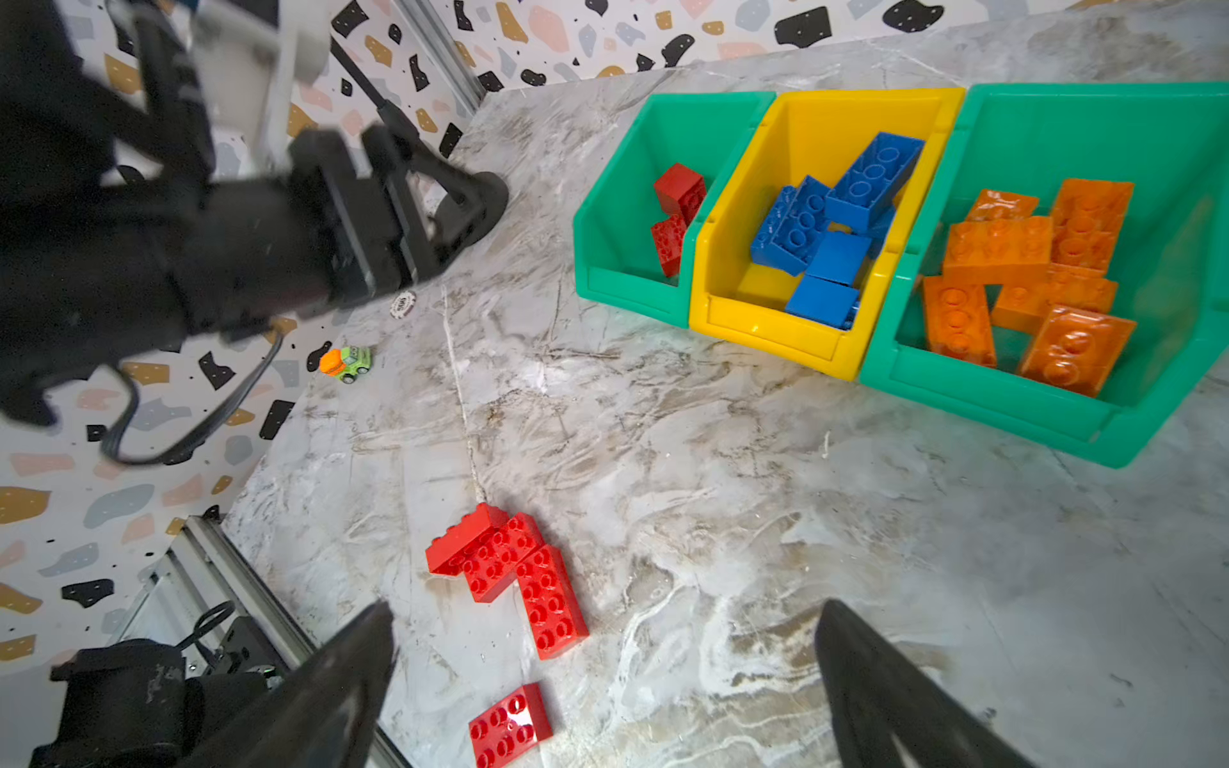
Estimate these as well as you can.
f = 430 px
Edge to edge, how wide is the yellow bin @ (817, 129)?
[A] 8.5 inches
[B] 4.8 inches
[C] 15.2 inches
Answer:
B
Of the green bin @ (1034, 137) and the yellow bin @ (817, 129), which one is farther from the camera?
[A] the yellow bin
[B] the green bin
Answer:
A
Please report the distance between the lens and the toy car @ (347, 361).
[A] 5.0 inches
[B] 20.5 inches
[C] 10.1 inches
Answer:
B
